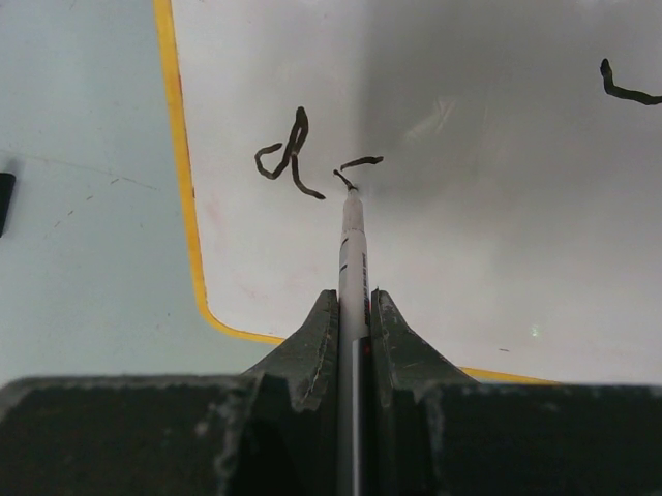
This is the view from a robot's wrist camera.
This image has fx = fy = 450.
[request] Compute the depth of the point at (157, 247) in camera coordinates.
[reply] About 30.0cm.
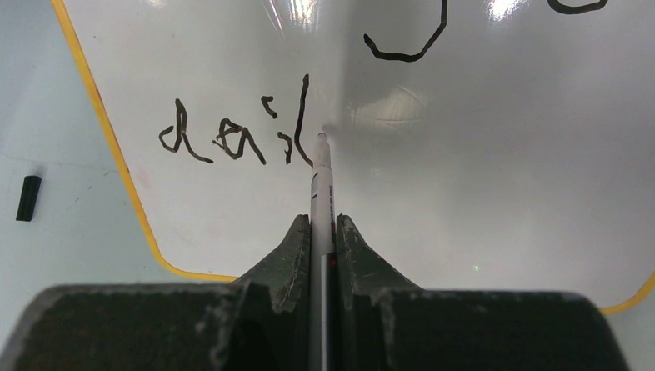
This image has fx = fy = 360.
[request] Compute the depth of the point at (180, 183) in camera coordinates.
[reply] About 22.9cm.
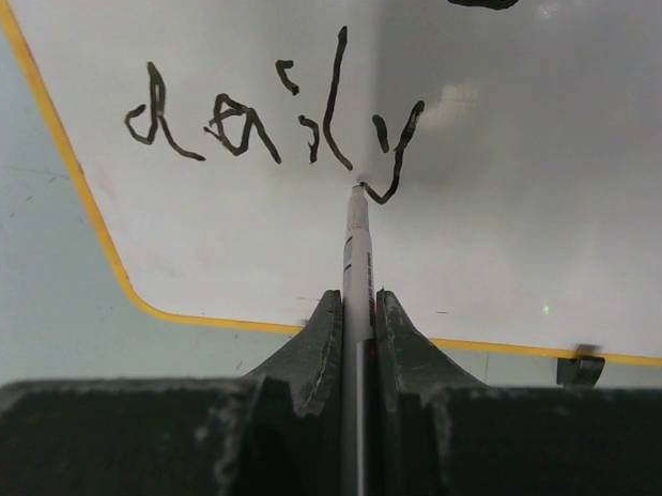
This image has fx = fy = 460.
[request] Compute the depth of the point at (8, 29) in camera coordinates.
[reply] About 17.1cm.
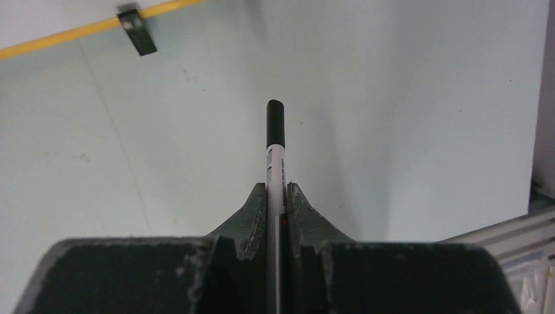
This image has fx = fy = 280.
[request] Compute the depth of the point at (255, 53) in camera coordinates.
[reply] About 23.2cm.
